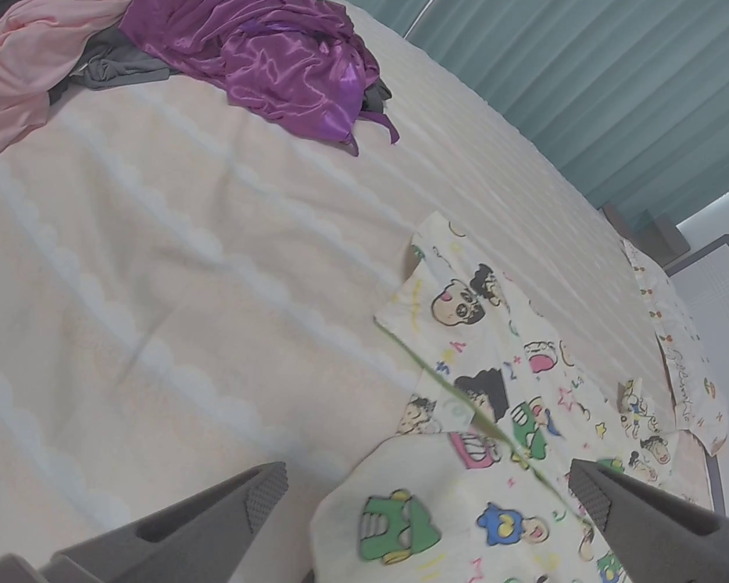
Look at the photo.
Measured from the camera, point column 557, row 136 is 112 centimeters away.
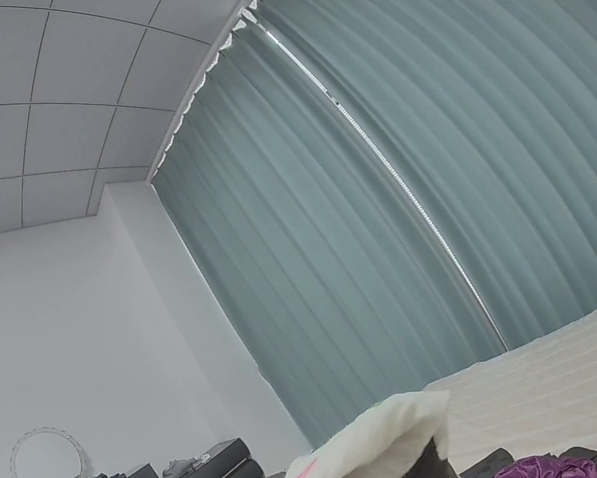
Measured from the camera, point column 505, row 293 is 130 centimeters away.
